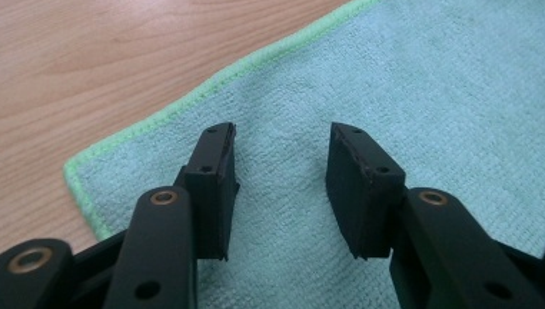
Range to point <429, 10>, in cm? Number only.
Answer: 14.9
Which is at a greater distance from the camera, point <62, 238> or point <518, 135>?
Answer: point <518, 135>
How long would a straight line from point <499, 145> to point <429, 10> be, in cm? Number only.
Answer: 7.1
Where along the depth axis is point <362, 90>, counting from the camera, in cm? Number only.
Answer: 12.8
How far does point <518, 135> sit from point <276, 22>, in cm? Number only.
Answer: 10.9
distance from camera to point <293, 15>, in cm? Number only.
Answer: 14.3
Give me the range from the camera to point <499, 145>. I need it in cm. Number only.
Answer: 12.2
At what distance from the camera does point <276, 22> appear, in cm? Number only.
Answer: 14.0
